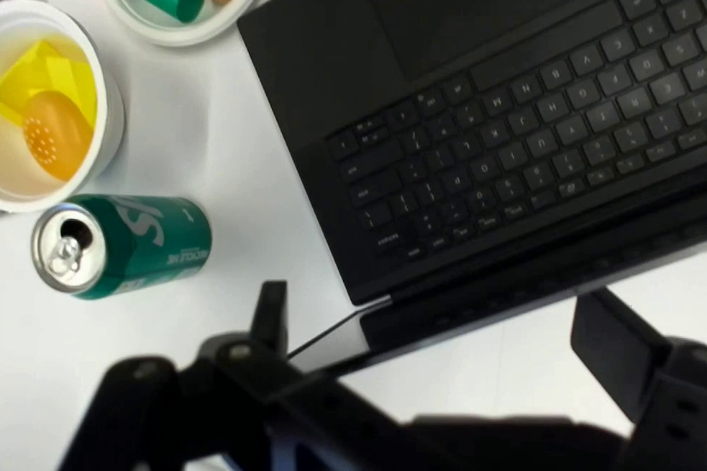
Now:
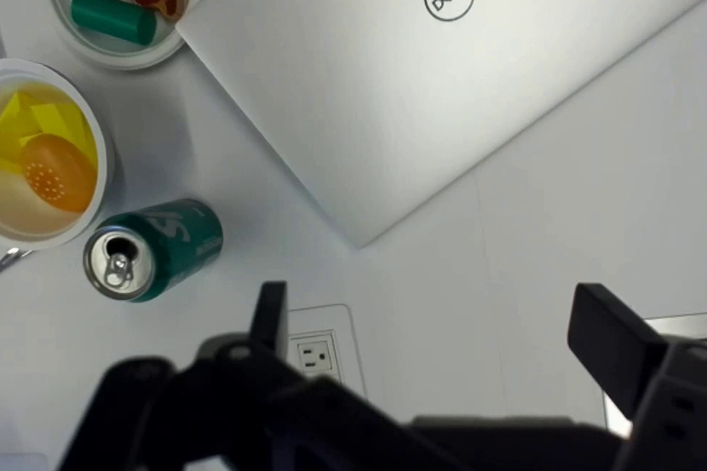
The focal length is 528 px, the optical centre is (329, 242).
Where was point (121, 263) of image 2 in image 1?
[70, 249]
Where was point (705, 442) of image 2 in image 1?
on the gripper
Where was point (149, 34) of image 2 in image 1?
[192, 13]
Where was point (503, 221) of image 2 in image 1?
[535, 321]
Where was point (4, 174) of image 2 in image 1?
[6, 123]
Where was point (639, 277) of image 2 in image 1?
hidden
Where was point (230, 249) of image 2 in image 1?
[214, 267]
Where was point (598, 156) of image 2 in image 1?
[670, 274]
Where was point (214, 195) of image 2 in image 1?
[215, 202]
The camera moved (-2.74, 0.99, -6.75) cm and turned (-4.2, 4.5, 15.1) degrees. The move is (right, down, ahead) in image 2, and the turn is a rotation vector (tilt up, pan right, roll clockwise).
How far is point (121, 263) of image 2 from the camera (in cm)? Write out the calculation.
In image 1: (70, 249)
Lens distortion: small
Corrected for the turn = (70, 249) rotated by (4.2, -4.5, -15.1) degrees = (24, 286)
Parallax in x = 24 - 121 = -97 px
Pixels from centre = 24 - 329 = -305 px
Depth = (focal length × move right - pixels from centre × move ahead) / parallax = (528 × (-2.74) - (-305) × (-6.75)) / (-97) = (-1446.72 - 2058.75) / (-97) = -3505.47 / (-97) = 36.1 cm
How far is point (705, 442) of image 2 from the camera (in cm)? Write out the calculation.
In image 1: it moves with the camera, so can't triangulate
Depth by eye ≈ 8.3 cm
